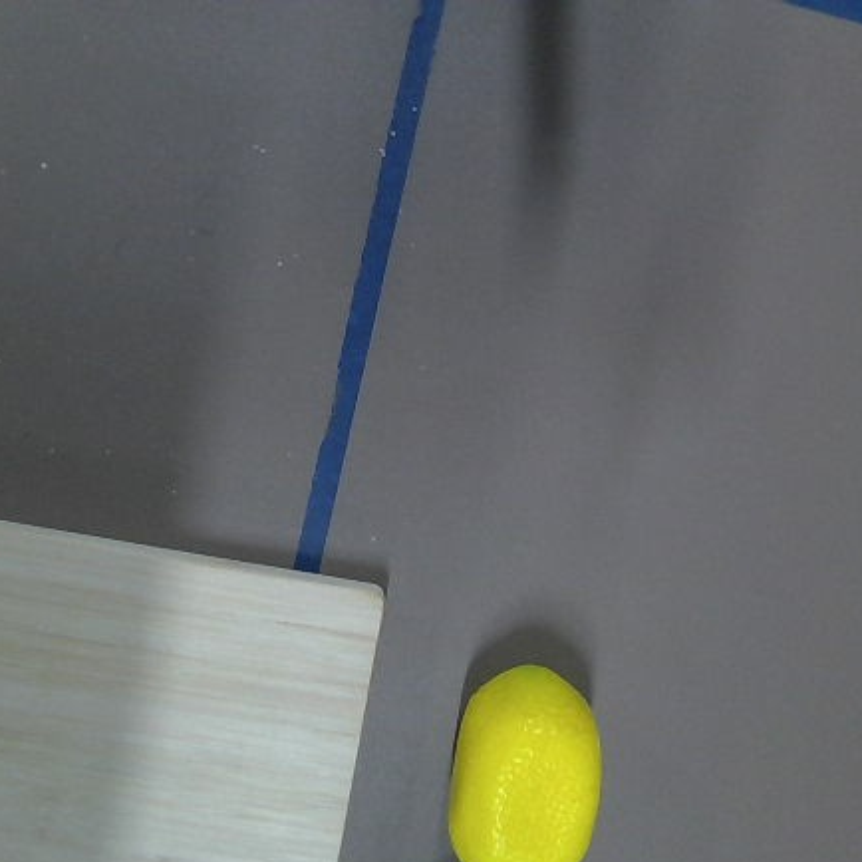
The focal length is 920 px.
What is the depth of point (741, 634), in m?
0.365
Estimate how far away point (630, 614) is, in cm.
36.1
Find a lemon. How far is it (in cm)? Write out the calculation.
Position in the image: (527, 749)
Edges: (453, 776), (598, 790)
Span in pixels = sqrt((598 - 453)**2 + (790 - 776)**2) = 146 px
Physical span ~ 5.2 cm
Distance from the camera = focal length * physical span / span in pixels = 920 * 5.2 / 146 = 32.8 cm
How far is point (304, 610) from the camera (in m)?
0.340
